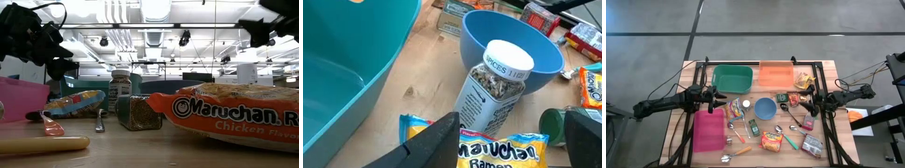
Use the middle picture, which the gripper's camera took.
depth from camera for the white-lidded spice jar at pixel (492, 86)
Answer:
Close to 217 mm.
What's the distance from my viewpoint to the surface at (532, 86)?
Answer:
303 mm from the camera.
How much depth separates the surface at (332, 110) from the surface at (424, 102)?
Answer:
The surface at (424, 102) is 48 mm farther back.
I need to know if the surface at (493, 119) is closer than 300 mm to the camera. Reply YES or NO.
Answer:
YES
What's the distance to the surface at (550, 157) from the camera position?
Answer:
About 288 mm.
